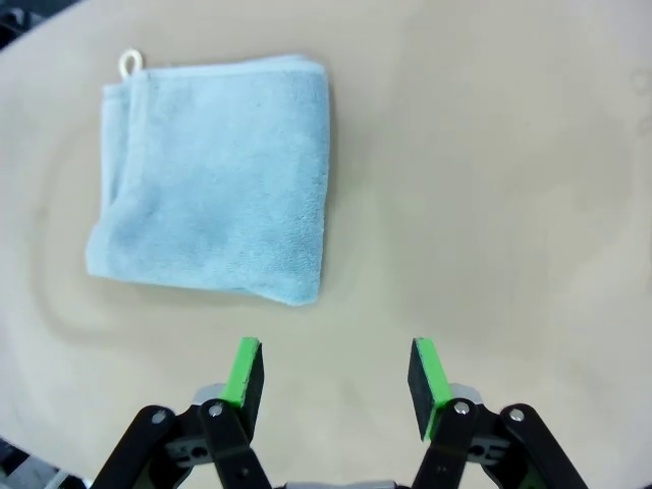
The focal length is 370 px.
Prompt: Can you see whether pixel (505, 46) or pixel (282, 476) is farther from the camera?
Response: pixel (282, 476)

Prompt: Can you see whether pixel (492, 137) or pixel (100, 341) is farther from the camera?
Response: pixel (100, 341)

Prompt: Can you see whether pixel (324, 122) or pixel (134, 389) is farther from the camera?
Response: pixel (134, 389)

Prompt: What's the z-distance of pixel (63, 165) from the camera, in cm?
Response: 28.3

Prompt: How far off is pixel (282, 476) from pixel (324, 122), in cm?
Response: 33.1

